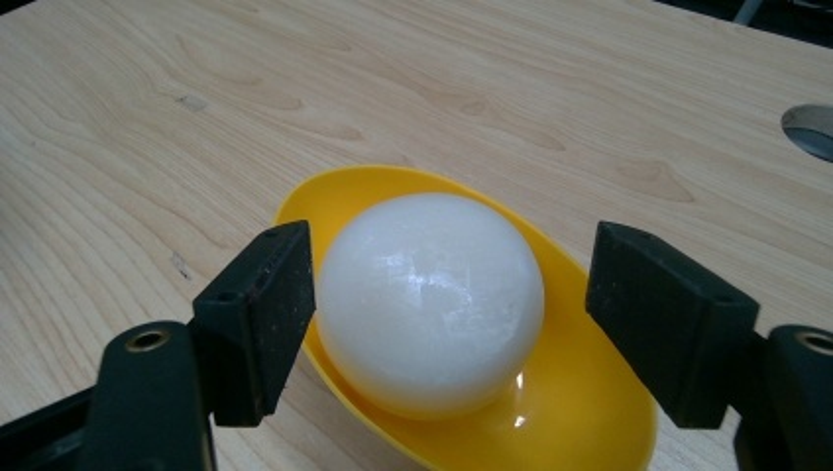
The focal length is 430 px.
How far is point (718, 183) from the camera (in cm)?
21.1
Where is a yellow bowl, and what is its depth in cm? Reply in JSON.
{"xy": [570, 418], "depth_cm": 11.7}
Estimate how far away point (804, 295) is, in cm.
17.5
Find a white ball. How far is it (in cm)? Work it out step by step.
Location: (429, 293)
Edges: (319, 305), (543, 305)
Size in the image = 543 − 319 = 224 px
Physical size ≈ 6.2 cm
Distance from the camera = focal length × physical size ÷ size in the image = 430 × 6.2 ÷ 224 = 11.9 cm
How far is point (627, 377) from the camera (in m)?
0.103
